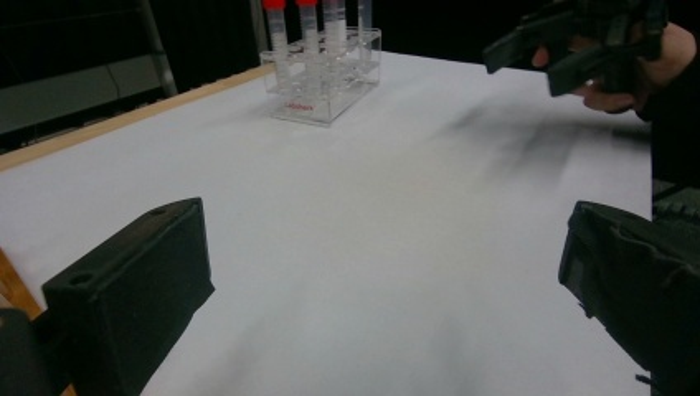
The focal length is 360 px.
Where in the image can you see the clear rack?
[322,78]

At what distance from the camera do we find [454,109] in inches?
16.88

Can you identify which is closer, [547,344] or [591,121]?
[547,344]

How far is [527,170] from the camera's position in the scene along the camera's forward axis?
0.31m

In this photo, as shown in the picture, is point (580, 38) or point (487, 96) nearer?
point (580, 38)

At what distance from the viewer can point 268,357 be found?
178 millimetres

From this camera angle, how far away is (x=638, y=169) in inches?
11.92

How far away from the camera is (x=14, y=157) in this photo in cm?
40.5

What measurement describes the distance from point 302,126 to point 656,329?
0.37 meters

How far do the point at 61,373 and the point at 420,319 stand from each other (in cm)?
16.5

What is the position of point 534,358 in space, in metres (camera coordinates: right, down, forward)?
(0.088, 0.077, 0.171)

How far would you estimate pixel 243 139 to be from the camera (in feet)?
1.25

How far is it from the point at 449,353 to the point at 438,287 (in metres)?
0.04

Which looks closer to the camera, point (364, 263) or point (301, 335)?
point (301, 335)

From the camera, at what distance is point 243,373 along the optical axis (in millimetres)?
171

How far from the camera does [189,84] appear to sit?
7.502 ft

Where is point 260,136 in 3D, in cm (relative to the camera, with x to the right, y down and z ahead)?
(-9.7, -6.7, 38.6)

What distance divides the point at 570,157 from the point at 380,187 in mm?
180
